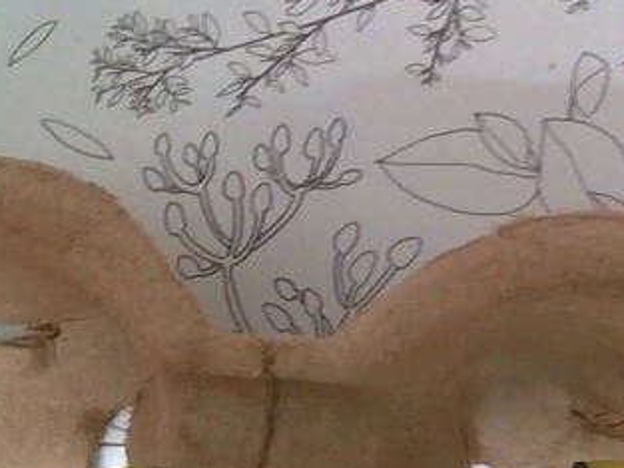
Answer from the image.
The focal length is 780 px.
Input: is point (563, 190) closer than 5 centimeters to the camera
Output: no
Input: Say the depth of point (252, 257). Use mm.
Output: Point (252, 257) sits about 132 millimeters away.
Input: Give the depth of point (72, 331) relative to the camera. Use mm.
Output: 124 millimeters, roughly.
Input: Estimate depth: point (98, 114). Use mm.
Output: Estimated at 135 millimeters.
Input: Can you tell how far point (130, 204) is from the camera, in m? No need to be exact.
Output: Depth: 0.13 meters.
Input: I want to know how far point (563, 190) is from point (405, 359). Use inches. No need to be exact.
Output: Straight line: 2 inches.
